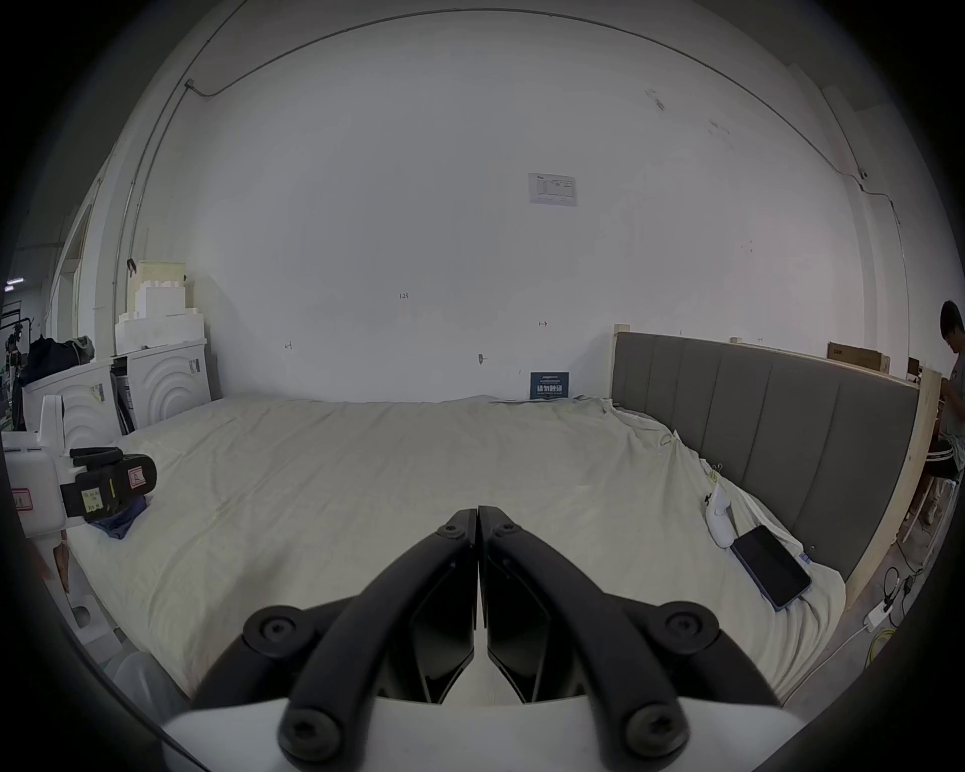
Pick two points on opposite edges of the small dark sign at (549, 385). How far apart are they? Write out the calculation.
Actual span ≈ 17.6 cm
Edge pixels: (530, 385), (568, 385)
Span in pixels = 568 − 530 = 38 px
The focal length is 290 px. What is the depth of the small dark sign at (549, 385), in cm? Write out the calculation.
Distance = focal length × actual span ÷ span in pixels = 290 × 17.6 ÷ 38 = 134.3 cm
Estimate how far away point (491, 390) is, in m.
1.271
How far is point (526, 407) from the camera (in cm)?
107.7
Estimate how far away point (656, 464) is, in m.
0.570
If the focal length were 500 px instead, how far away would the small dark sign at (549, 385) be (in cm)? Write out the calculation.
Distance = focal length × actual span ÷ span in pixels = 500 × 17.6 ÷ 38 = 231.6 cm
